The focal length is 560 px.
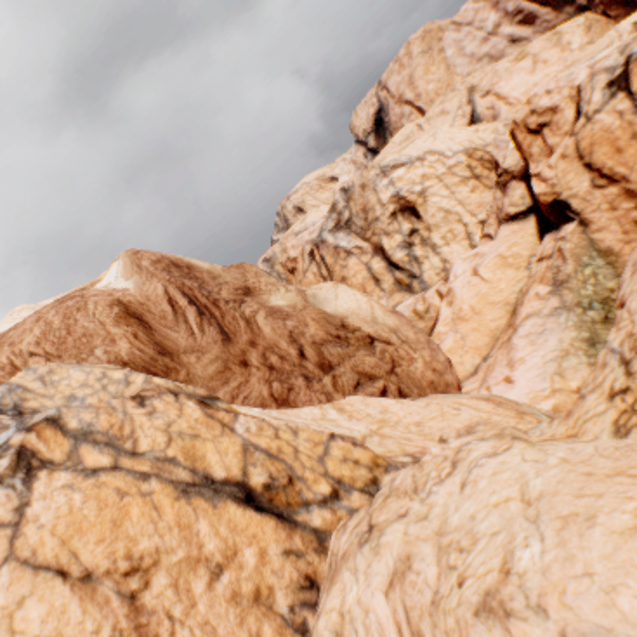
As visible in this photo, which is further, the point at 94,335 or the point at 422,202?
the point at 422,202

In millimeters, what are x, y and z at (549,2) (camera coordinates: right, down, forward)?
(29641, -41893, 76618)

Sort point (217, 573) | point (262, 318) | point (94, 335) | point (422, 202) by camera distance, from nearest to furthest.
point (217, 573), point (94, 335), point (262, 318), point (422, 202)

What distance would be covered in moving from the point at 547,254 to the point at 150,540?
70.7 ft

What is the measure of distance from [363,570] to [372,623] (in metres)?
0.62

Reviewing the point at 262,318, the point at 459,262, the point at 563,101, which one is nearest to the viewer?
the point at 262,318

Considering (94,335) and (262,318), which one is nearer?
(94,335)

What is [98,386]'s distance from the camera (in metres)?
11.0

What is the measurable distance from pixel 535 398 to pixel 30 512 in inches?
690

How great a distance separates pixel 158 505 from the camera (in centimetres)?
824

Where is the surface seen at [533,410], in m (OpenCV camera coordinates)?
(6.29, 2.70, 18.42)

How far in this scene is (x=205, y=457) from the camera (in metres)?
9.45

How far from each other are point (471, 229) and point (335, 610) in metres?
34.7

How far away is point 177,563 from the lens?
7706 millimetres

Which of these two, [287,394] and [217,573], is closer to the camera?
[217,573]

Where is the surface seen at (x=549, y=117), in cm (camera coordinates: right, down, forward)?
(985, -894, 2588)

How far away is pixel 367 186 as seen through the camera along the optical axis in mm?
43478

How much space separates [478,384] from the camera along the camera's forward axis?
24.8 metres

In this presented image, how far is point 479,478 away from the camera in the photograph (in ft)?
24.1

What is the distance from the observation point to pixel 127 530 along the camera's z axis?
768 centimetres

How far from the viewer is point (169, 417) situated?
32.6 ft

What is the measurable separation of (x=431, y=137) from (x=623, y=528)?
4148cm

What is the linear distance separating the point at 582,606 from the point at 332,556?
15.0 ft
